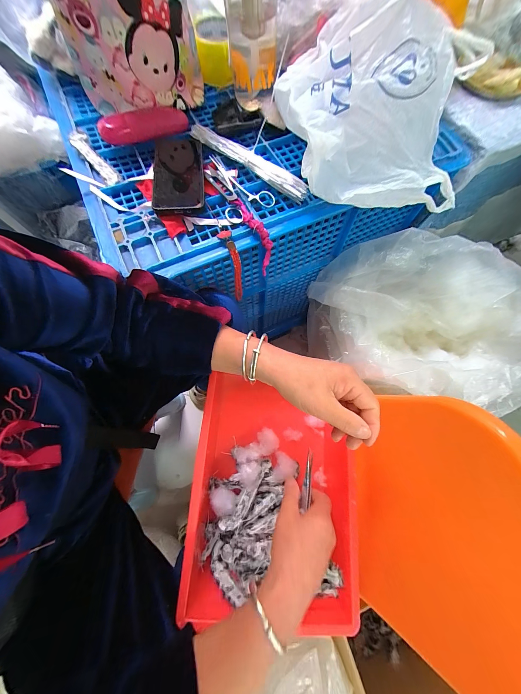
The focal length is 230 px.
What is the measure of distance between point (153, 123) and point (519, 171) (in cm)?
74.7

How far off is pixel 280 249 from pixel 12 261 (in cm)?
35.4

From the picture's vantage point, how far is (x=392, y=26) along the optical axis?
28.6 centimetres

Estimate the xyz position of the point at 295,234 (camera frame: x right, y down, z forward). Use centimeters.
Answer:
(6.0, -19.6, 40.8)

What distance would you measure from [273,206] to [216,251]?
12.4 centimetres

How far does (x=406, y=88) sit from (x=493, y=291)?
1.384 feet

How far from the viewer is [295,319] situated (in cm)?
80.1

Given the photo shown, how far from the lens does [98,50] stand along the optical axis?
1.137 ft

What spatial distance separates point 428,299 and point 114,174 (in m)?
0.661

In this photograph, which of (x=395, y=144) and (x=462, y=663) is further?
(x=395, y=144)

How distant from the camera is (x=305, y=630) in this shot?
0.308m

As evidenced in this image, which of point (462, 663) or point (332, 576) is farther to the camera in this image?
point (332, 576)

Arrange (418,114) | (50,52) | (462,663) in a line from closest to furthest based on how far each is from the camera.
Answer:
(462,663) < (418,114) < (50,52)

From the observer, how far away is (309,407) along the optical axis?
0.242 metres

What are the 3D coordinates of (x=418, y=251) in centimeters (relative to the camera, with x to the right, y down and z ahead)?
(29.3, -17.7, 43.5)

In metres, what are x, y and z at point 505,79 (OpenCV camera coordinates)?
(0.440, -0.479, 0.421)

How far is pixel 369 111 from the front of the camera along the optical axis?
31.5cm

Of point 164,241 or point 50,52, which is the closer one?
point 164,241

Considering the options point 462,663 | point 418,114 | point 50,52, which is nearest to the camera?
point 462,663

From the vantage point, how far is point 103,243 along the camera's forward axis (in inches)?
14.18

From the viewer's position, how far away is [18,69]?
58.9 centimetres

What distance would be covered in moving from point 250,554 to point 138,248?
0.476 m

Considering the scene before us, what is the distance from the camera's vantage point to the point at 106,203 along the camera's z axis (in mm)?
373
